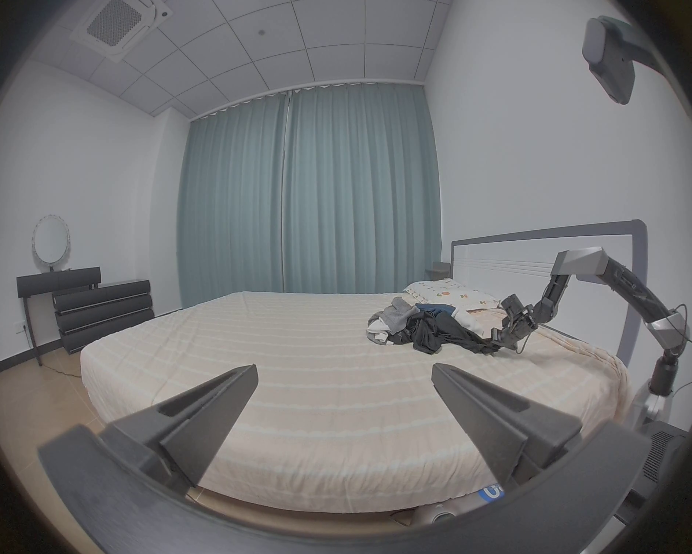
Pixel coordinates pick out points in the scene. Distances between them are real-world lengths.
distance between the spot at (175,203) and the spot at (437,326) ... 321 centimetres
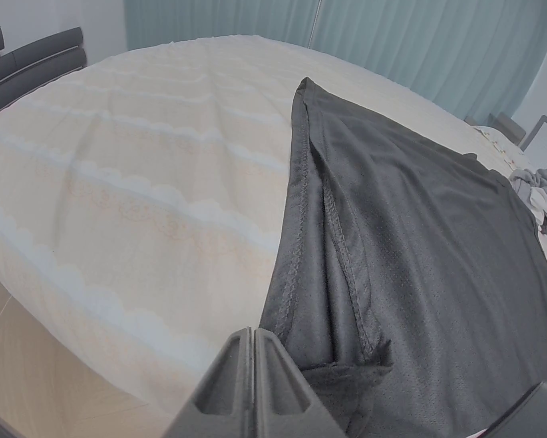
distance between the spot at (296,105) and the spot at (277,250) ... 22 centimetres
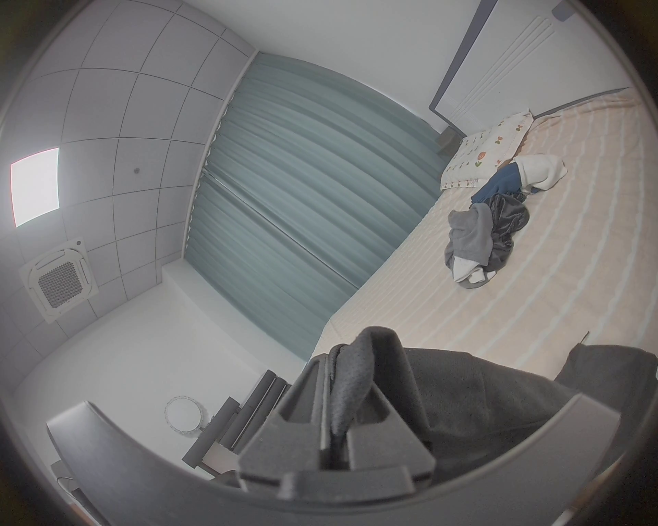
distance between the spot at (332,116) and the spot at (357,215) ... 99 centimetres
